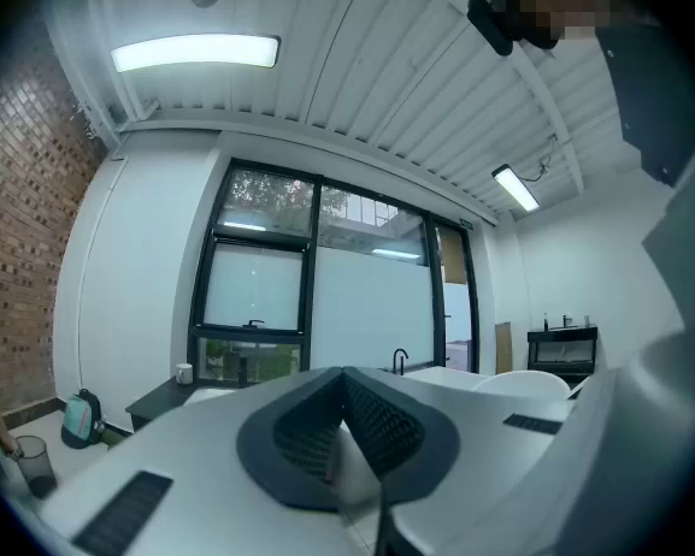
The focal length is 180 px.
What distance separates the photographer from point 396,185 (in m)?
2.66

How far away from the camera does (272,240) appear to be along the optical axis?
1.97m

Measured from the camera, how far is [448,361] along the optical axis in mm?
2830

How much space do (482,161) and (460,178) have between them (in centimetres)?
50.1

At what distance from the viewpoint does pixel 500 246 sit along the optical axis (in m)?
3.52

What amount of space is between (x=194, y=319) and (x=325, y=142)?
2.52m

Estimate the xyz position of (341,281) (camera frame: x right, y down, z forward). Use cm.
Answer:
(-7.6, 3.9, 229.5)

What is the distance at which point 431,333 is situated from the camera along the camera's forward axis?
2.75 m

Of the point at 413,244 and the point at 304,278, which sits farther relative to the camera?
the point at 413,244

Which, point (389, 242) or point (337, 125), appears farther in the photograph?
point (389, 242)

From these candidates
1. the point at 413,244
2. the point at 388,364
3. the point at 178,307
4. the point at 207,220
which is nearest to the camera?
the point at 178,307

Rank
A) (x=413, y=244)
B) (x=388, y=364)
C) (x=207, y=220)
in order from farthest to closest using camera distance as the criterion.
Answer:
1. (x=413, y=244)
2. (x=388, y=364)
3. (x=207, y=220)

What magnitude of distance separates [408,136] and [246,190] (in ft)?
7.43

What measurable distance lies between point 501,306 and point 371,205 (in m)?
3.54

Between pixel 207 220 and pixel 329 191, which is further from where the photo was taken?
pixel 329 191

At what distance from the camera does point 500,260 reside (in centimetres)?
349.7

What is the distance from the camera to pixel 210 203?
1679 mm

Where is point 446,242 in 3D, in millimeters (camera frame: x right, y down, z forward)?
(1956, -705, 3321)

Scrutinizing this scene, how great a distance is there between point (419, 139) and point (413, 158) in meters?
0.36

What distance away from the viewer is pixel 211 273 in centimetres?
171.0

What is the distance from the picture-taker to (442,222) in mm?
3312

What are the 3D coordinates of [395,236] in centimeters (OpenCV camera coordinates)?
(76.7, -66.3, 280.8)

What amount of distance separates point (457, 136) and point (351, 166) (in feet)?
5.13
